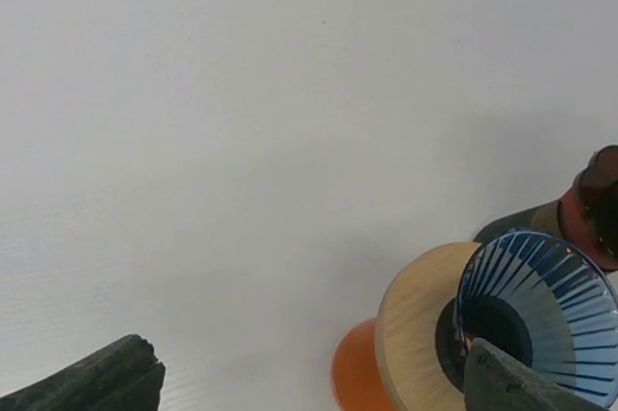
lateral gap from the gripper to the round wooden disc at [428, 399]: Right by 2.2 in
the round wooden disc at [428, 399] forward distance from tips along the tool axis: 2.5 in
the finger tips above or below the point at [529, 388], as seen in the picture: Above
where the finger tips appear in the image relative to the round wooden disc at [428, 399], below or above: Above
